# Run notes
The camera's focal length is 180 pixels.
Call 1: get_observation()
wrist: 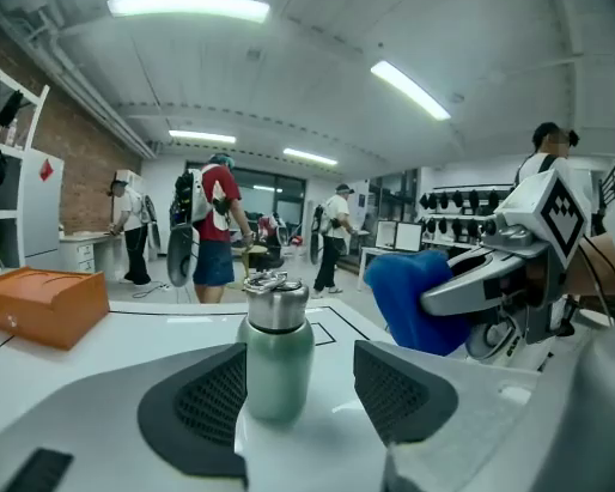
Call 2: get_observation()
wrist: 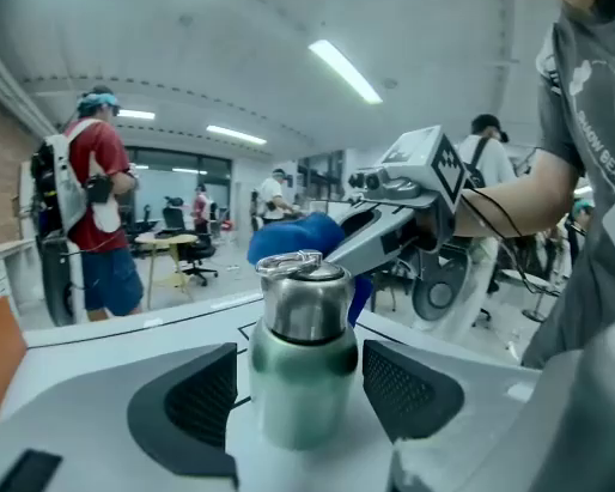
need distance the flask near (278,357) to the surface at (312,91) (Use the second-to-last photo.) about 3.02 m
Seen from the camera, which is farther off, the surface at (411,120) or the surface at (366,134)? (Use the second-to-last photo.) the surface at (366,134)
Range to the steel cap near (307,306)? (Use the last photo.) about 0.07 m
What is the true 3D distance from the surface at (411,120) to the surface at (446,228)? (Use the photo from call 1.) about 1.84 m
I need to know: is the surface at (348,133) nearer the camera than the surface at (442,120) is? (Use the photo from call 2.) no
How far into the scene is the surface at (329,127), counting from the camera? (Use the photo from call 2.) about 3.48 m
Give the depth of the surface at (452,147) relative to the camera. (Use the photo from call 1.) about 2.71 m
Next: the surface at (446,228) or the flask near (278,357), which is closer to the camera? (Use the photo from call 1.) the flask near (278,357)
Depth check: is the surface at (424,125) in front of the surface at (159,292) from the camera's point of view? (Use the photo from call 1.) no
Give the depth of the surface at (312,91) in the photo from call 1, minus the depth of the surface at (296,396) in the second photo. 2.05 m
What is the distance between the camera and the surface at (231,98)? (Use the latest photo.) about 2.44 m
